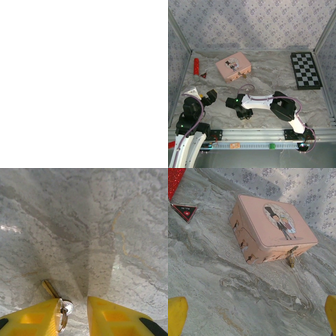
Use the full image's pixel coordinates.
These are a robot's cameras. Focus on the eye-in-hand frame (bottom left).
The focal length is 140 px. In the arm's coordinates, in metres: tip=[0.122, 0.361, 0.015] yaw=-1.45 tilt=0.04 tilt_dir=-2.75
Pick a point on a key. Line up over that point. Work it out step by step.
Key: pixel (51, 289)
Spot straight below the gripper: (73, 303)
Gap right in the picture ≈ -0.015 m
Gap up in the picture ≈ 0.013 m
Picture right, in the arm's axes = (cos(yaw), sin(yaw)) = (cos(-1.45), sin(-1.45)) = (0.121, -0.993)
Picture up, in the arm's axes = (-sin(yaw), cos(yaw)) = (0.993, 0.121)
Move = gap right * picture right + gap up * picture up = -0.015 * (0.121, -0.993) + 0.013 * (0.993, 0.121) = (0.011, 0.016) m
Target = tip + move = (0.122, 0.361) + (0.011, 0.016) = (0.133, 0.377) m
Length of the move = sqrt(0.011^2 + 0.016^2) = 0.019 m
Already lined up (within 0.02 m)? 0.019 < 0.02, so yes
